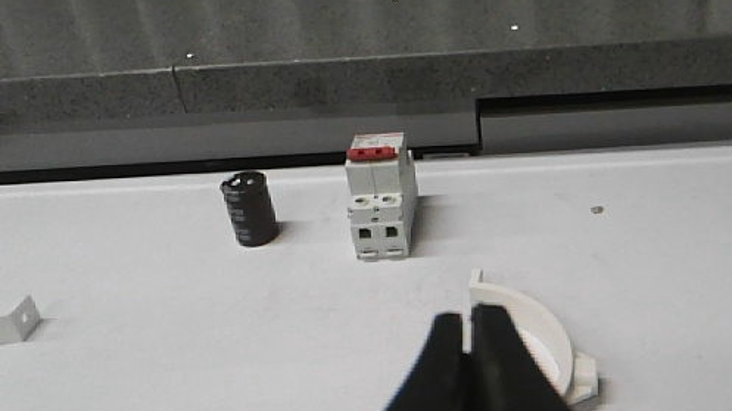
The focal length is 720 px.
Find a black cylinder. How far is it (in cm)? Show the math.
Pixel: (243, 190)
Opposite edges: (239, 172), (261, 245)
Apparent size = √((261 − 239)² + (245 − 172)²) = 76 px
Actual size ≈ 5.3 cm
Distance from the camera = focal length × actual size / apparent size = 720 × 5.3 / 76 = 50.2 cm
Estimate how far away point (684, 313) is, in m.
0.412
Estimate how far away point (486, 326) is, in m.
0.108
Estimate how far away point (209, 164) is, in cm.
60.5
